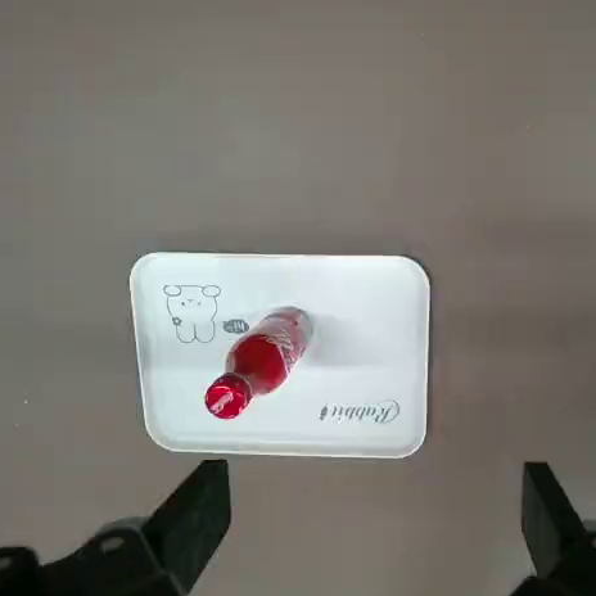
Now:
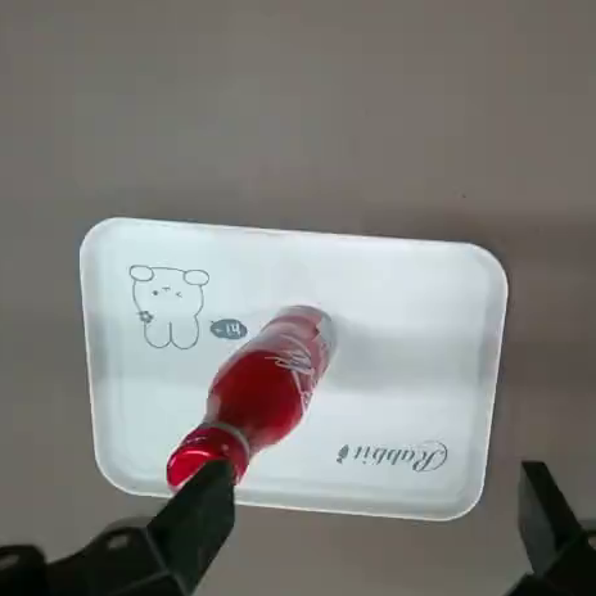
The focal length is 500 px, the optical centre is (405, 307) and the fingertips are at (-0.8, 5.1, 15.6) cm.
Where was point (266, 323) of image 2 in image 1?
[261, 319]
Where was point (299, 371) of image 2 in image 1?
[283, 346]
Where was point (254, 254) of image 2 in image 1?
[251, 272]
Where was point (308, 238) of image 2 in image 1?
[288, 259]
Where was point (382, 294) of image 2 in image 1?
[342, 295]
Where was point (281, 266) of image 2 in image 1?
[270, 279]
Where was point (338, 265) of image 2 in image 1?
[310, 276]
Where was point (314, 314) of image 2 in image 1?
[294, 311]
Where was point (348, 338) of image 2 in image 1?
[321, 328]
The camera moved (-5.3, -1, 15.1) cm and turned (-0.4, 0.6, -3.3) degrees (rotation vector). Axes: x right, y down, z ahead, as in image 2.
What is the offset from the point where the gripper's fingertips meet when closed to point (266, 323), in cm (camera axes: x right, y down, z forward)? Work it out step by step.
Match in image 1: (261, 319)
Lens distortion: small, but the parallax is too slight for a reliable depth
Estimated depth ≈ 37.4 cm
Right of the camera = (x - centre x) × depth / focal length = (266 - 405) × 37.4 / 500 = -10.4 cm
Down from the camera = (y - centre y) × depth / focal length = (323 - 307) × 37.4 / 500 = 1.2 cm
From the fingertips = (right, down, depth) - fingertips = (-10.4, 1.2, 37.4) - (-0.8, 5.1, 15.6) = (-9.6, -3.9, 21.8) cm
Would closing now pinch that exact spot? no
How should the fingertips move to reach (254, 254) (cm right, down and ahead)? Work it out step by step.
Match in image 1: (251, 272)
Lens distortion: small
With the camera's turn undone = (251, 272) rotated by (0.4, -0.6, 3.3) degrees = (248, 259)
Parallax in x = 248 - 254 = -6 px, too small to triangulate
Estimated depth ≈ 36.1 cm
Right of the camera = (x - centre x) × depth / focal length = (254 - 405) × 36.1 / 500 = -10.9 cm
Down from the camera = (y - centre y) × depth / focal length = (254 - 307) × 36.1 / 500 = -3.8 cm
From the fingertips = (right, down, depth) - fingertips = (-10.9, -3.8, 36.1) - (-0.8, 5.1, 15.6) = (-10.1, -8.9, 20.5) cm
Would closing now pinch that exact spot? no
